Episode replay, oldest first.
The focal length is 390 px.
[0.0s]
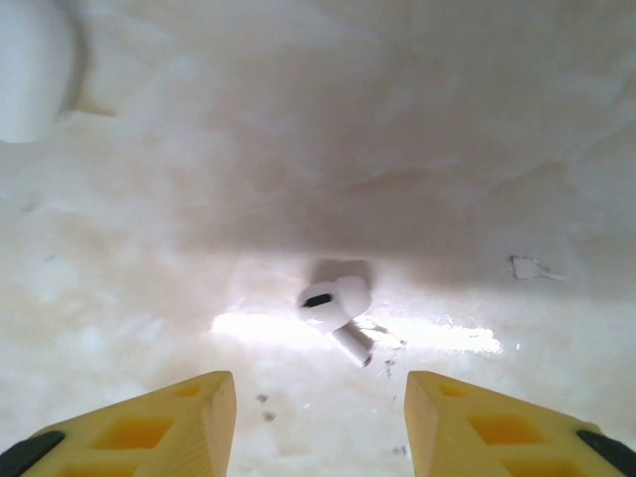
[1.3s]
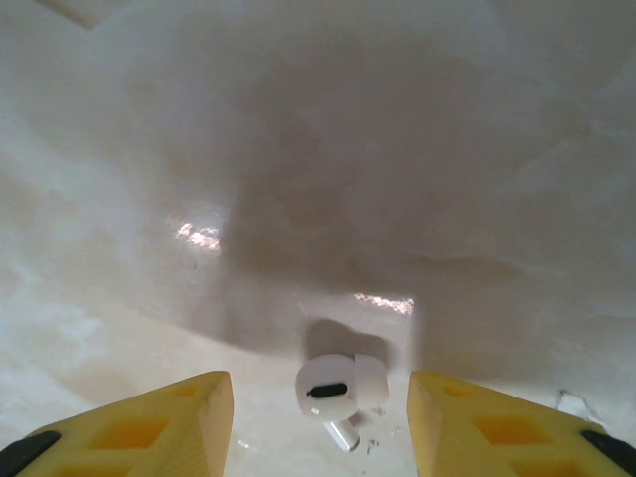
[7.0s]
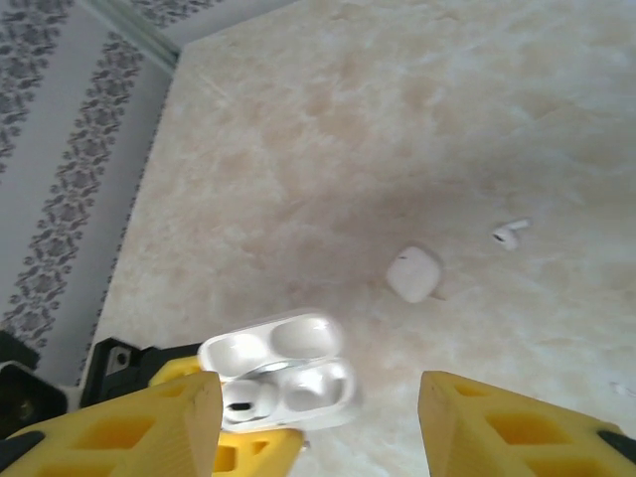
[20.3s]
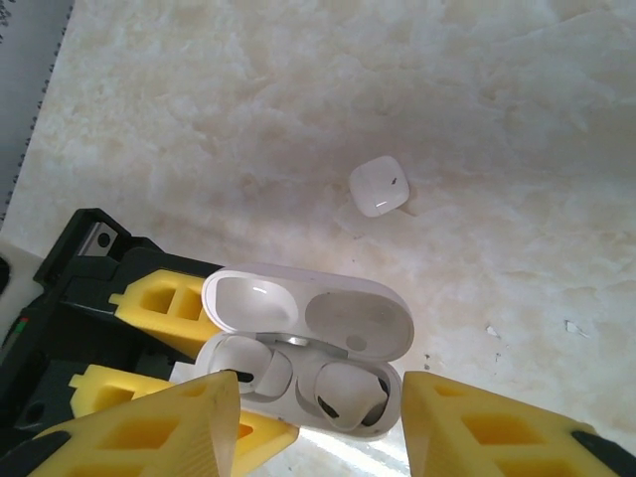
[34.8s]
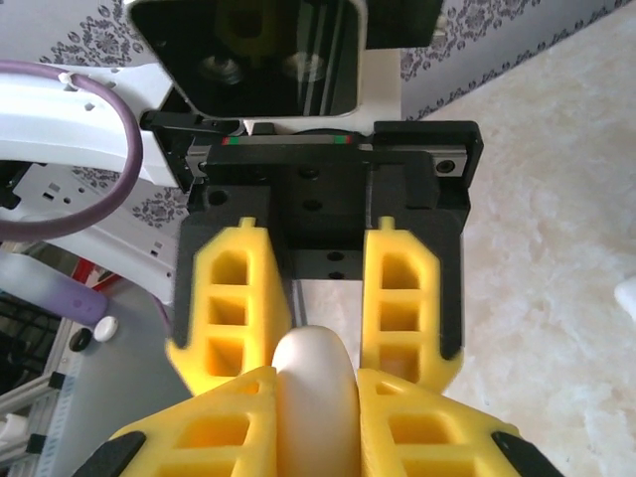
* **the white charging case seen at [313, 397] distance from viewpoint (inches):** 3.2
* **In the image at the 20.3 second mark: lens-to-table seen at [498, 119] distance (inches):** 12.0
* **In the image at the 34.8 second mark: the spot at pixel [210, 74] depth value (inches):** 3.3
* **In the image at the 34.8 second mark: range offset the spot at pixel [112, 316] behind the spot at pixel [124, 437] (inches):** 28.5
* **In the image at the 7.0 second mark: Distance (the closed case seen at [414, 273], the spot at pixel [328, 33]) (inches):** 14.8
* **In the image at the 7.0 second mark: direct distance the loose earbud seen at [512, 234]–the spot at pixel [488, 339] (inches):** 3.6
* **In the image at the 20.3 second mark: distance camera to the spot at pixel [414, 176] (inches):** 12.8
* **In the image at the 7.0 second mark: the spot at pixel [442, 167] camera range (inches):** 15.3
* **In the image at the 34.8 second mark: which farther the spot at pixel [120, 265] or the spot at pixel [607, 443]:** spot at pixel [120, 265]
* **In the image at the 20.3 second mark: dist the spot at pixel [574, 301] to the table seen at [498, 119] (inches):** 5.8
